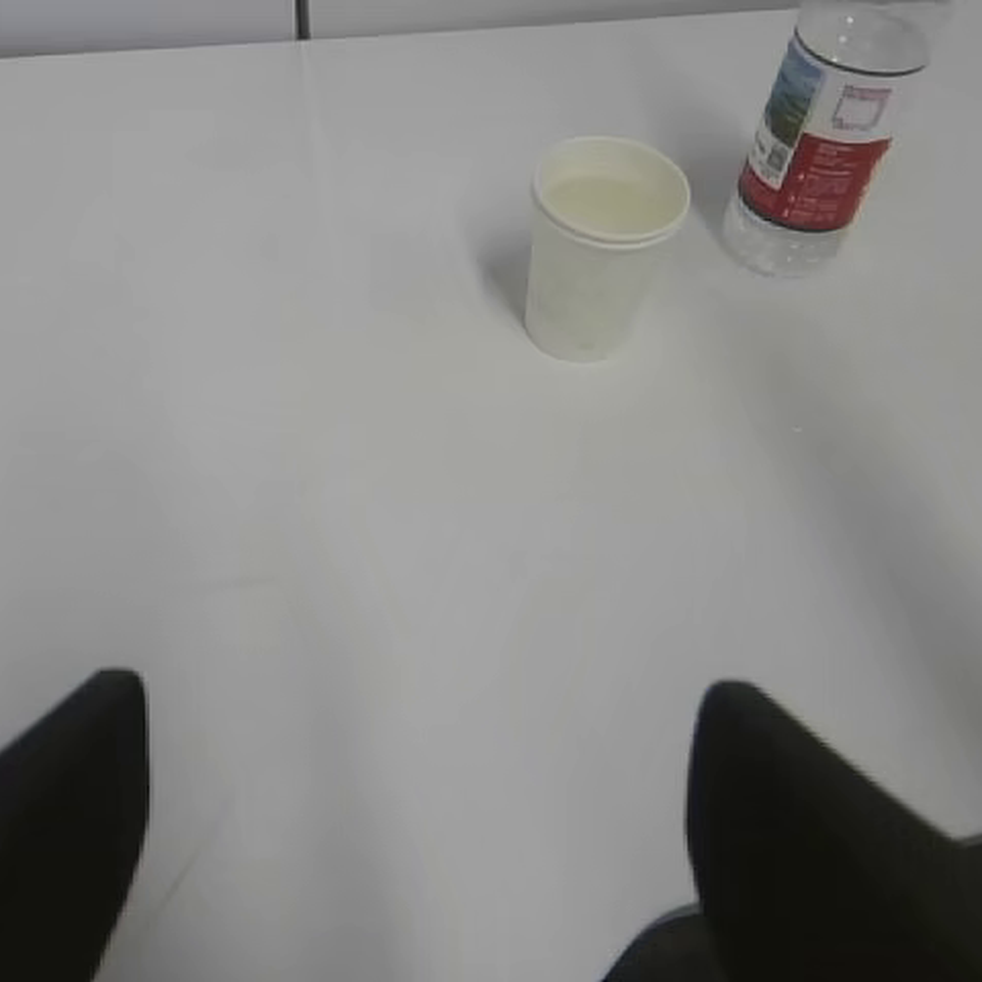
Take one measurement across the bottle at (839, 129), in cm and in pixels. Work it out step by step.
Real size ≈ 6.2 cm
Edge pixels: (771, 100), (887, 150)
Size in the image = √((887 - 771)² + (150 - 100)²) = 126 px
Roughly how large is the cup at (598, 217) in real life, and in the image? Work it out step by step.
Real size ≈ 10.7 cm
Edge pixels: (536, 345), (635, 143)
Size in the image = √((635 - 536)² + (345 - 143)²) = 225 px
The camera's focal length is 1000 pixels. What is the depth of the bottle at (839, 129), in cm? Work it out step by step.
Depth = focal length × real size / size in the image = 1000 × 6.2 / 126 = 49.2 cm
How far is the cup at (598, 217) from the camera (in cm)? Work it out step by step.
Depth = focal length × real size / size in the image = 1000 × 10.7 / 225 = 47.6 cm
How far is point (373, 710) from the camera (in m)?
0.386
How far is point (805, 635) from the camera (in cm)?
41.1
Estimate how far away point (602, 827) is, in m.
0.358
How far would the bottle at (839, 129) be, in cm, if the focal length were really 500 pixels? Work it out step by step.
Depth = focal length × real size / size in the image = 500 × 6.2 / 126 = 24.6 cm
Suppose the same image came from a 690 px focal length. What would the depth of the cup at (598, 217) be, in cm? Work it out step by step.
Depth = focal length × real size / size in the image = 690 × 10.7 / 225 = 32.8 cm
